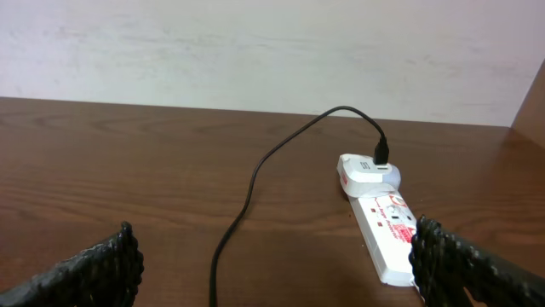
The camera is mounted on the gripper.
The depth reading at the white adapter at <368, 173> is 332 millimeters.
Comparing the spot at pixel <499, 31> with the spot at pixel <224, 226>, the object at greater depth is the spot at pixel <499, 31>.
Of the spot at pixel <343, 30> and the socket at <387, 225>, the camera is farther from the spot at pixel <343, 30>.
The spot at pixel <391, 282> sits 262 millimeters from the camera.
